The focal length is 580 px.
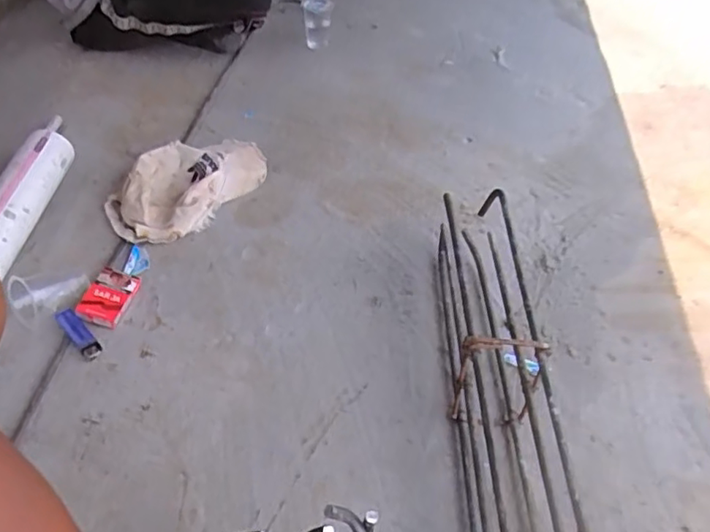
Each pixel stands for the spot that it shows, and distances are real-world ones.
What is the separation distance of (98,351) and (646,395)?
0.696 meters

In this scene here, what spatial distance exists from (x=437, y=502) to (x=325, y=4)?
127.3cm

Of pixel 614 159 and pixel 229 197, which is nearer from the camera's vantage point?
pixel 229 197

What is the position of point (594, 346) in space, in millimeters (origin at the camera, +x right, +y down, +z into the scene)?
(317, 106, 792)

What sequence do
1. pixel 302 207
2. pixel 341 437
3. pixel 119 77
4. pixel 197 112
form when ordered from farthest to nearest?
pixel 119 77 → pixel 197 112 → pixel 302 207 → pixel 341 437

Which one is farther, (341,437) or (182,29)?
(182,29)

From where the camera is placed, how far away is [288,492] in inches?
24.44

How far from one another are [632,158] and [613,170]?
44 millimetres

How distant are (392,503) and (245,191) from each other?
583 millimetres

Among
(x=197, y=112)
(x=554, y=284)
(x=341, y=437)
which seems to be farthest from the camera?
(x=197, y=112)

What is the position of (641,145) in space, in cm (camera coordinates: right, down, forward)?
(55.7, -23.4, 116.6)

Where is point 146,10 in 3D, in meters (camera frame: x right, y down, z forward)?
(-0.487, -0.596, 1.339)

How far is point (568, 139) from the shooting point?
1137 mm

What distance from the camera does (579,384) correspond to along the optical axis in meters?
0.749

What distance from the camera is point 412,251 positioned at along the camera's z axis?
0.917m

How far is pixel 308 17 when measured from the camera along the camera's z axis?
4.914 feet

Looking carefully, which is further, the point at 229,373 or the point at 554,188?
the point at 554,188

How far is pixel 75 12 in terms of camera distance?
53.15 inches

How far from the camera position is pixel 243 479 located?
2.069 feet

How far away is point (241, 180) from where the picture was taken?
39.96 inches

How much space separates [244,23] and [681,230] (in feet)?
3.273

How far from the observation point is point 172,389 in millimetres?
708

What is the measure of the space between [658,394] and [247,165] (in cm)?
73.3
